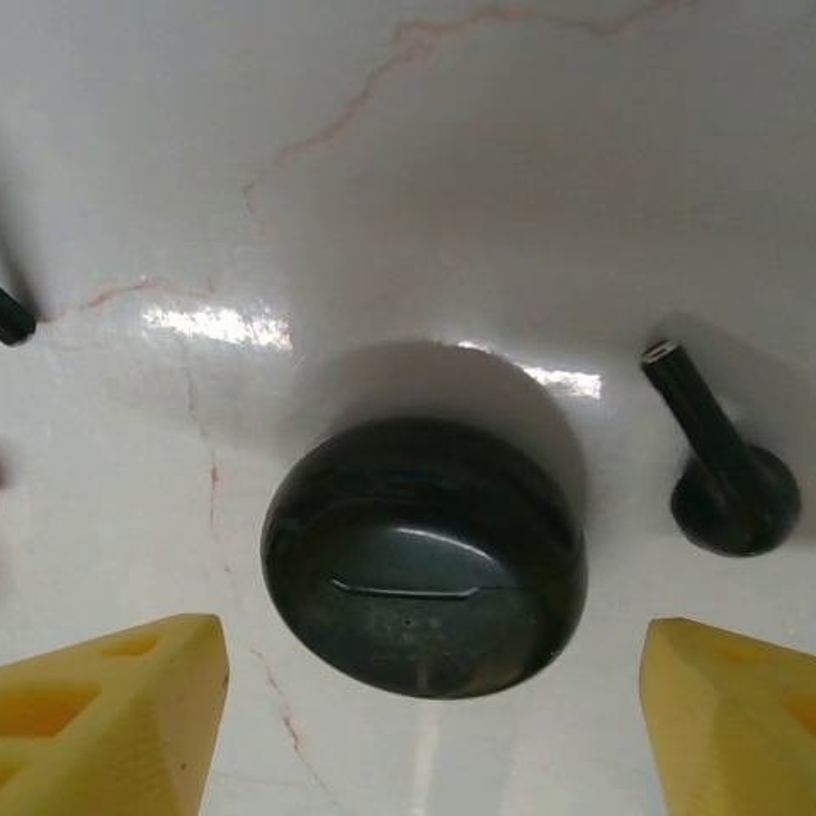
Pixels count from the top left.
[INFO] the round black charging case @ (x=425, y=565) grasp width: 4.7 centimetres.
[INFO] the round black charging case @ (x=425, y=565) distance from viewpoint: 9.1 centimetres.
